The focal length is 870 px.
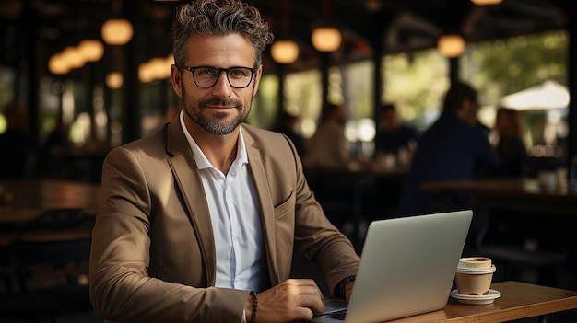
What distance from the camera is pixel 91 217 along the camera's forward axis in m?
4.40

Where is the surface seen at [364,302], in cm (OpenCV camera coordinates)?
(16, 30, 183)

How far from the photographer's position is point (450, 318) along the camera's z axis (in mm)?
1951

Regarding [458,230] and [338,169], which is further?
[338,169]

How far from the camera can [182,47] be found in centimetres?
223

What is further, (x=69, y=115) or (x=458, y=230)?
(x=69, y=115)

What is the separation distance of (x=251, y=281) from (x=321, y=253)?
0.86 ft

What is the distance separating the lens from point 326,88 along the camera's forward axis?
48.7 feet

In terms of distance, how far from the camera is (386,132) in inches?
456

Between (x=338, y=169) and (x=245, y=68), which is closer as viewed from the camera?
(x=245, y=68)

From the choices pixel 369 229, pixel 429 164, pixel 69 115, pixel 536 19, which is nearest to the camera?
pixel 369 229

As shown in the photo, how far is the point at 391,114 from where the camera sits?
1134cm

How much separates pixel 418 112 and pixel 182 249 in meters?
22.4

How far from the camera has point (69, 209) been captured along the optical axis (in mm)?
4305

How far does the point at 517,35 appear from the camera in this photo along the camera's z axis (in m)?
13.3

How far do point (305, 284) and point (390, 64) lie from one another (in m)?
22.6

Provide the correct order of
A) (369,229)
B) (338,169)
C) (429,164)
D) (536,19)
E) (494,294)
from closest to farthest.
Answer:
(369,229)
(494,294)
(429,164)
(338,169)
(536,19)

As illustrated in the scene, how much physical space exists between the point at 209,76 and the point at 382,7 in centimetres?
1155

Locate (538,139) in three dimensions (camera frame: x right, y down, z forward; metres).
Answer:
(4.43, -0.39, 15.45)

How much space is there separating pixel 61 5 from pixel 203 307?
49.4ft

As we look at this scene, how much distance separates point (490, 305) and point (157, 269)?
83cm

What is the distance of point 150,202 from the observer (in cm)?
217

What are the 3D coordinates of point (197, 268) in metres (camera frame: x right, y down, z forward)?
(-0.23, 0.27, 2.21)
